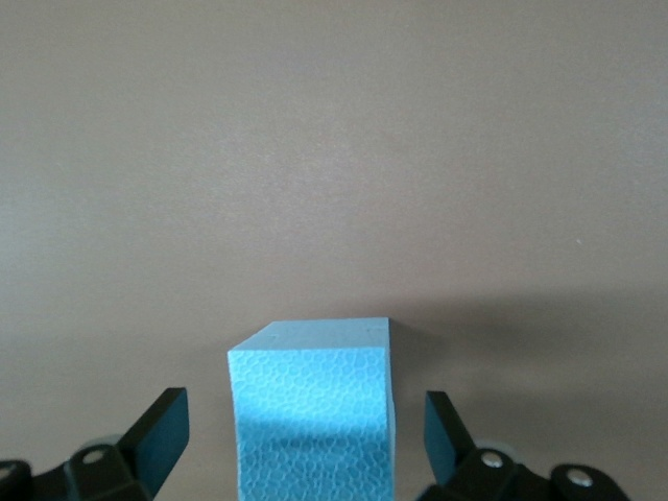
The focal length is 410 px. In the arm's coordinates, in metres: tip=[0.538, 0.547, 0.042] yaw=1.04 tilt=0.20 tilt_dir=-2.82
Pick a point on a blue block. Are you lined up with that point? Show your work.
Blue block: pixel (312, 412)
Going straight down, the gripper lands at: (310, 399)
Offset right in the image ≈ 0.007 m
Offset up in the image ≈ 0.003 m
Image right, in the arm's axes = (cos(yaw), sin(yaw)) = (cos(1.04), sin(1.04)) = (0.506, 0.862)
Image up, in the arm's axes = (-sin(yaw), cos(yaw)) = (-0.862, 0.506)
Move = offset right × image right + offset up × image up = 0.007 × (0.506, 0.862) + 0.003 × (-0.862, 0.506) = (0.001, 0.008) m
New position = tip + move = (0.538, 0.547) + (0.001, 0.008) = (0.539, 0.555) m
Distance to move = √(0.001² + 0.008²) = 0.008 m
Lined up (within 0.02 m)? 0.008 < 0.02, so yes
